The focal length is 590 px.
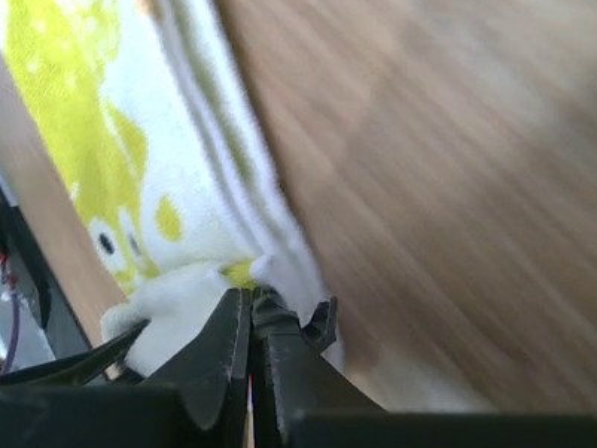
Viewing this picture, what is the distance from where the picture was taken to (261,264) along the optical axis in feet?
0.456

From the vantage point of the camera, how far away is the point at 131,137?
17.2 centimetres

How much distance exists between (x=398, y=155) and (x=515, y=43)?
31 mm

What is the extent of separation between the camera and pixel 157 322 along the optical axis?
0.641ft

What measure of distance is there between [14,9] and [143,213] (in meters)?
0.094

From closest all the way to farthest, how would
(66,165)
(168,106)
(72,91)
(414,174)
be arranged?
(414,174)
(168,106)
(72,91)
(66,165)

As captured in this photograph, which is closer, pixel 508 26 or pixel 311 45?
pixel 508 26

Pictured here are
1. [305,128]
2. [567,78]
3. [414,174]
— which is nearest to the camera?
[567,78]

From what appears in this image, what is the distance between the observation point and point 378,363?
0.136 meters

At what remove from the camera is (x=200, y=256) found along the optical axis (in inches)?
6.59

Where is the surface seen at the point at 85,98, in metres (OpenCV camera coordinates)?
(-0.070, -0.041, 0.188)

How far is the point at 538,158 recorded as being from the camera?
88 mm

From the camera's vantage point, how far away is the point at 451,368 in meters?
0.117

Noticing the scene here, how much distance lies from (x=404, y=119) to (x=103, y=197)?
0.444 feet

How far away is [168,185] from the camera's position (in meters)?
0.165

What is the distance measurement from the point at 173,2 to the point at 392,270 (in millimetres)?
84

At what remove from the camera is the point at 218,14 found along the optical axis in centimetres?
14.1

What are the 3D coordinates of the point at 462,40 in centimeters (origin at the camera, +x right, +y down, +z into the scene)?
(2.5, -2.8, 9.2)

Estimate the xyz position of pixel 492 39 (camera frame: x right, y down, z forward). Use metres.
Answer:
(0.029, -0.027, 0.088)

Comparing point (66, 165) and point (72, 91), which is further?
point (66, 165)

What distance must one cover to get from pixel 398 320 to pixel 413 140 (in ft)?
0.133

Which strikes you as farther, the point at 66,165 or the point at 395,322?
the point at 66,165

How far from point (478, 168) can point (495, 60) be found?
18mm
